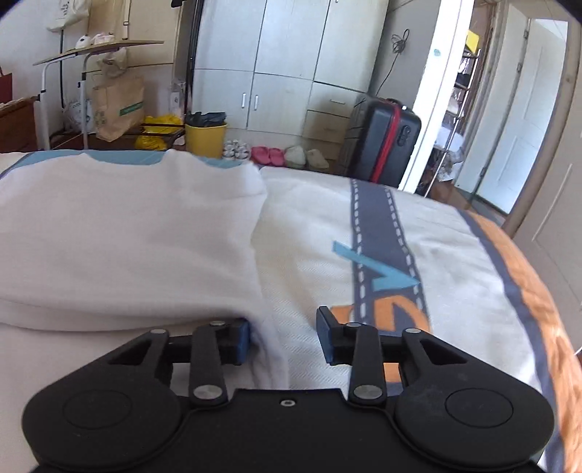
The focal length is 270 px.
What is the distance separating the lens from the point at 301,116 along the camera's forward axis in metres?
1.56

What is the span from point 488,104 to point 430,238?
2458 millimetres

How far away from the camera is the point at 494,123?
1.70 metres

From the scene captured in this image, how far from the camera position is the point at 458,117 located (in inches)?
42.10

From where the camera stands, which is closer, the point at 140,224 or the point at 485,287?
the point at 140,224

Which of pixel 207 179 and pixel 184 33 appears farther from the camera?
pixel 184 33

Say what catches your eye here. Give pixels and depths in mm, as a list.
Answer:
- bed cover (382, 262): 235 mm
- garment (127, 237): 175 mm
- yellow bin (206, 136): 1243 mm

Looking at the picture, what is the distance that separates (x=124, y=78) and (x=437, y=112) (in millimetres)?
1660

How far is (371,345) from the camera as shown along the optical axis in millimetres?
83

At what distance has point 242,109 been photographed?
1.49 meters

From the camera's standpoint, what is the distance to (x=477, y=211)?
181.1cm

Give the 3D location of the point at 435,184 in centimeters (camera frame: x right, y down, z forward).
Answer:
(122.8, -55.8, 193.6)

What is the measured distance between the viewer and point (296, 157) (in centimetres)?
154.1

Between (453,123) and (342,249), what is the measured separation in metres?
1.37

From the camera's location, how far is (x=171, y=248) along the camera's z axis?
171 mm

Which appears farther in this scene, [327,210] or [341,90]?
[341,90]

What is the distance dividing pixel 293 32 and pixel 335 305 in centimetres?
165.1

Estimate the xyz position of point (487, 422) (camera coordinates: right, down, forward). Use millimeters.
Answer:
(44, 37, 38)
